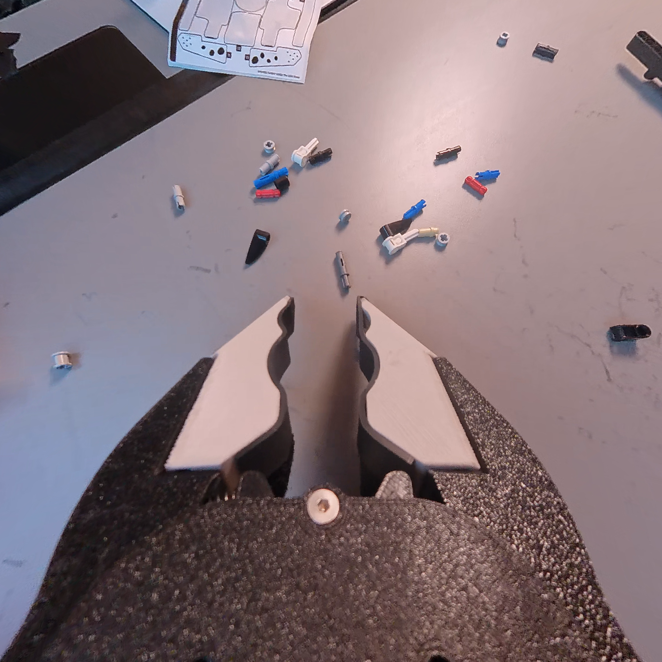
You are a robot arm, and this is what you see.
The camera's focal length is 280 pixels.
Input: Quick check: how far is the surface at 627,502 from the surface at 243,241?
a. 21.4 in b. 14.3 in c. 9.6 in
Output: c
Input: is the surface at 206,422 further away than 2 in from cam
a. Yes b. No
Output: a
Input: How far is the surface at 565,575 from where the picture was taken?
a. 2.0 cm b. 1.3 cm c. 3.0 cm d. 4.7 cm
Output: d
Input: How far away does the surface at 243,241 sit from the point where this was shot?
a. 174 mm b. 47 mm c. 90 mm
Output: a
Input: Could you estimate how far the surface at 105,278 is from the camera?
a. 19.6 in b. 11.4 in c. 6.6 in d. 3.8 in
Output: c
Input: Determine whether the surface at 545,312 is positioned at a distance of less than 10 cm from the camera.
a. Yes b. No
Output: b
